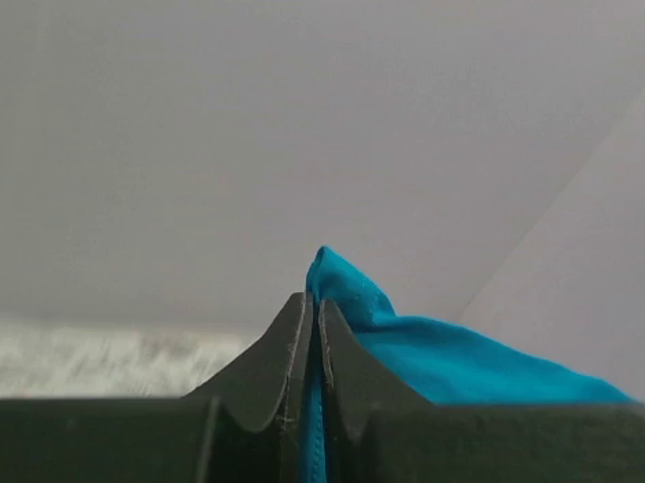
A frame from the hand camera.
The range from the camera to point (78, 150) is 22.3 in.
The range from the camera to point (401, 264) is 35.5 in.
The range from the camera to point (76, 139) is 22.0 in.
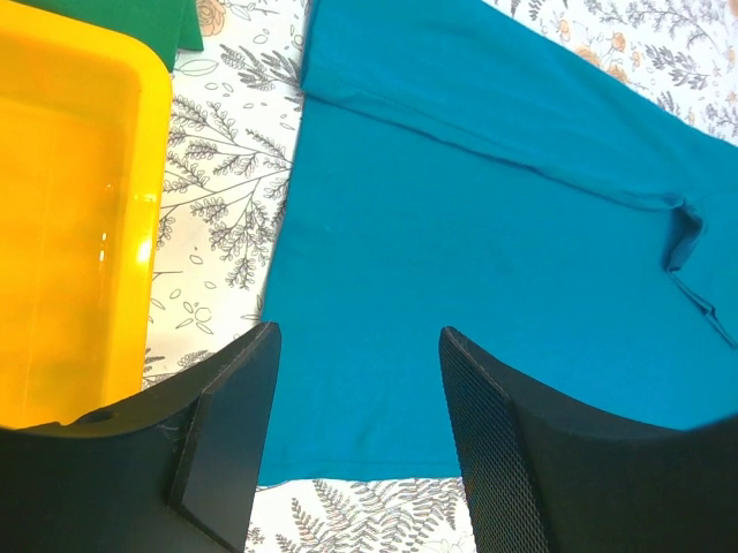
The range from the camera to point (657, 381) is 16.4 in.
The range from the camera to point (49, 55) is 6.6 in.
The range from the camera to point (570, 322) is 14.3 in.
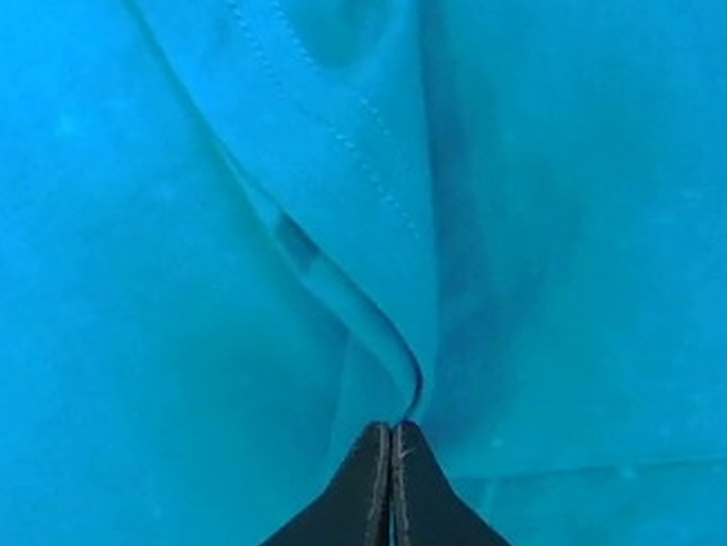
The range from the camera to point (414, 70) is 6.1 in.
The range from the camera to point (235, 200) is 6.8 in.
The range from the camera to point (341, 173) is 6.2 in.
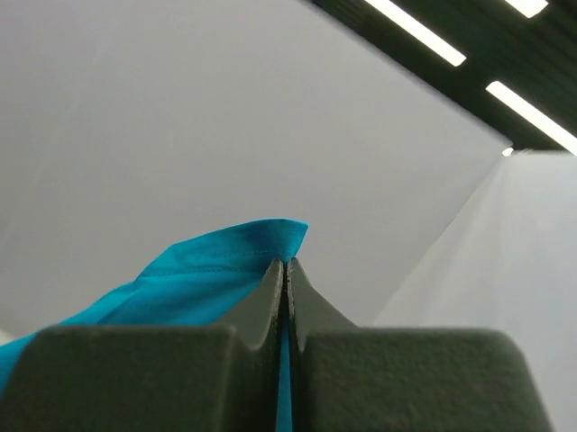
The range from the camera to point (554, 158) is 23.4 in.
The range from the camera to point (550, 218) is 20.7 in.
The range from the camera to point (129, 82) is 28.8 in.
